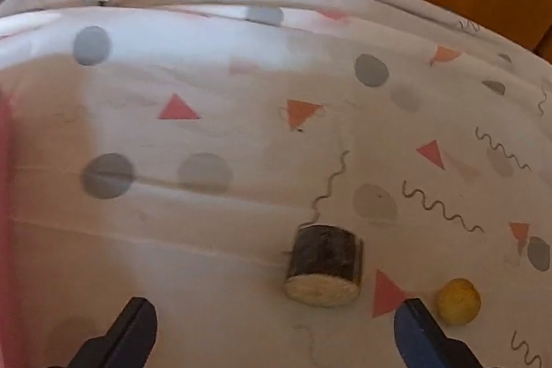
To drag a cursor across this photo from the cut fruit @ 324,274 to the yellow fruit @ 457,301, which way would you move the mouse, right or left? right
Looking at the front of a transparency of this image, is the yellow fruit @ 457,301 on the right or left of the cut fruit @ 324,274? right
